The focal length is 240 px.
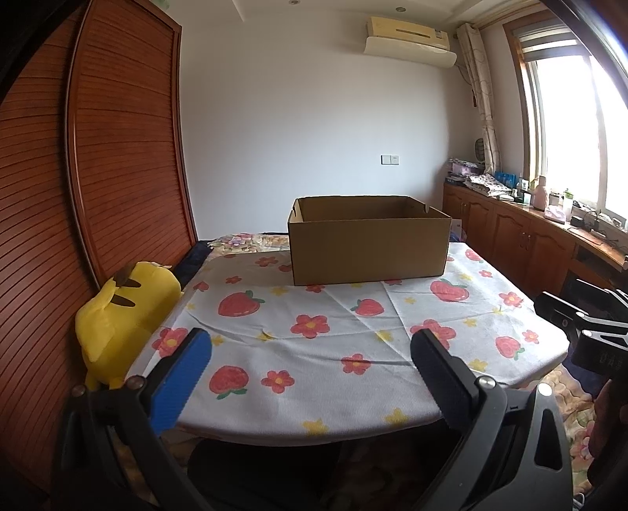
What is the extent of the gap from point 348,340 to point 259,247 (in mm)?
1053

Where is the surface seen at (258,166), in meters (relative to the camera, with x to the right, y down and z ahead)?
(-0.482, -0.833, 1.995)

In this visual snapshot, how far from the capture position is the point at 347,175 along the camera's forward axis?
2.051 metres

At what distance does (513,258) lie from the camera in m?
1.220

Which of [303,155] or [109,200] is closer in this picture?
[109,200]

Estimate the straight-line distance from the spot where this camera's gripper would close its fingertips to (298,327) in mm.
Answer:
220

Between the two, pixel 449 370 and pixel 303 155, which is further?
pixel 303 155

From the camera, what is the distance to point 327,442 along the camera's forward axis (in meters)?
0.186

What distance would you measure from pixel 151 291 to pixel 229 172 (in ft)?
5.709

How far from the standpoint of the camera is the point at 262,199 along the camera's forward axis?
2.128 meters

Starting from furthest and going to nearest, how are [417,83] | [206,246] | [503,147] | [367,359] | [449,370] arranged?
[417,83], [503,147], [206,246], [367,359], [449,370]

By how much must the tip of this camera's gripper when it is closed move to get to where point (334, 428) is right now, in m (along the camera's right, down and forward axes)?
(0.022, 0.126, 0.059)

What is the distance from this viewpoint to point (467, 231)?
1.774 metres

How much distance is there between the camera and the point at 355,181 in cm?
207.3

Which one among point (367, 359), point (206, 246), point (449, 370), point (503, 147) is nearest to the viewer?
point (449, 370)

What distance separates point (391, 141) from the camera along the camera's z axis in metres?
1.911

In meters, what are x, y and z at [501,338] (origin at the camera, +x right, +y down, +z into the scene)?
(0.281, 0.115, 0.262)

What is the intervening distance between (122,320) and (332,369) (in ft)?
1.771

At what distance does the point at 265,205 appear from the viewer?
7.060 feet

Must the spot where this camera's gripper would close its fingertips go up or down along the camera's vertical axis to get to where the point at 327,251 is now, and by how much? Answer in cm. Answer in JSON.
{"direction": "up", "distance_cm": 5.0}

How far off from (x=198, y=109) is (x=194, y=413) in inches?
92.74

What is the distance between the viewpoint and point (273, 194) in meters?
2.112

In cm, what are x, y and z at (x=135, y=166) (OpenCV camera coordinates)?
(-67.6, -36.0, 68.7)

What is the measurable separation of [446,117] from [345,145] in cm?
108.9

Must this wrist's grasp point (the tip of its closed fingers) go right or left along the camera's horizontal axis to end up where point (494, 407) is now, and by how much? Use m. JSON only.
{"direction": "right", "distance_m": 0.056}

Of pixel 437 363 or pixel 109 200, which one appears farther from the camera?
pixel 109 200

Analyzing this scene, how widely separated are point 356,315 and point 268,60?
2251mm
